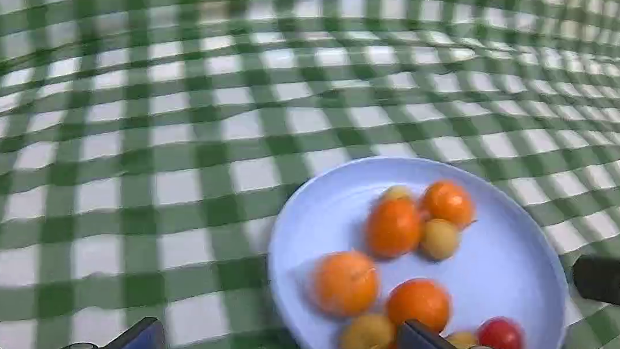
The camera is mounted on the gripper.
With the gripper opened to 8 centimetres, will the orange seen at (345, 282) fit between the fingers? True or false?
true

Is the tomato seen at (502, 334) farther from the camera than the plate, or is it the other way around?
The plate, it's more distant.

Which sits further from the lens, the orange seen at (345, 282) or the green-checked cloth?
Looks like the green-checked cloth.

